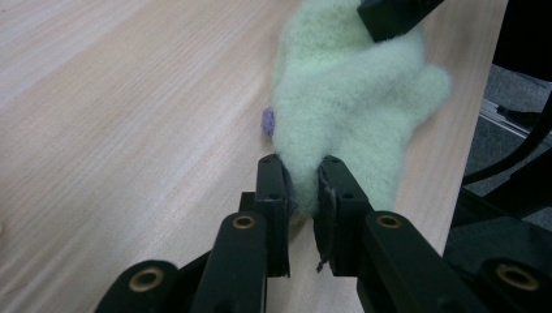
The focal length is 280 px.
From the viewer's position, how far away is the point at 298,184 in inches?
3.59

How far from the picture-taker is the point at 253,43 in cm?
15.4

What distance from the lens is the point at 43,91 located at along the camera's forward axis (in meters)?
0.123

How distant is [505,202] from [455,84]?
0.952ft

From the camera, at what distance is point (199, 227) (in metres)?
0.108

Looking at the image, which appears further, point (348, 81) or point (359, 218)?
point (348, 81)

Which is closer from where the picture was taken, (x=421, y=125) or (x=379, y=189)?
(x=379, y=189)

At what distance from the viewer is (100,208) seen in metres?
0.106

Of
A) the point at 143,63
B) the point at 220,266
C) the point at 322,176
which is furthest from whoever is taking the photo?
the point at 143,63

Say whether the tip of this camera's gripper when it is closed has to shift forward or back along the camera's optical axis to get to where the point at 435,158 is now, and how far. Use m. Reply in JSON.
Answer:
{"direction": "forward", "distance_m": 0.026}

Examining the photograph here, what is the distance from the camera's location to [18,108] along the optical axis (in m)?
0.118

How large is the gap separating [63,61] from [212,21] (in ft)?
0.250

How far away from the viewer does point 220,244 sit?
0.061 meters

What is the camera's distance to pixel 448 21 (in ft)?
0.619

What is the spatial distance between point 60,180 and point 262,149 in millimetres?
80

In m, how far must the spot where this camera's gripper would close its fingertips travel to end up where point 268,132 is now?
0.026

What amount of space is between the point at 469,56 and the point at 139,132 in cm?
19.6

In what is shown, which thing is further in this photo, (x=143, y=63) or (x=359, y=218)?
(x=143, y=63)

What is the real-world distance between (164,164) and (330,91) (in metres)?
0.073

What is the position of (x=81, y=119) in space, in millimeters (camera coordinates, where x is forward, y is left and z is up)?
(120, 84, 16)

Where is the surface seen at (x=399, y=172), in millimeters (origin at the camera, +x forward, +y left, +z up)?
(118, -52, -7)

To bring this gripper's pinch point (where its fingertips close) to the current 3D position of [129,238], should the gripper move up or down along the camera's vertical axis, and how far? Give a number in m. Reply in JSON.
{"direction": "down", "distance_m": 0.022}

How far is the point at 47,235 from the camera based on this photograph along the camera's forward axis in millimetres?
99

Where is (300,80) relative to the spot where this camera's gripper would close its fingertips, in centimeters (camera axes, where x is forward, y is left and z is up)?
(0.0, 0.0, 3.8)

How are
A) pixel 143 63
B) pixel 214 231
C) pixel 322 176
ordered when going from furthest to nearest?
pixel 143 63 → pixel 214 231 → pixel 322 176

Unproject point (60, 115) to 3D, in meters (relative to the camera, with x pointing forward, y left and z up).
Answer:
(0.120, 0.092, 0.018)

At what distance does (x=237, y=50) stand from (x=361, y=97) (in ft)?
0.255
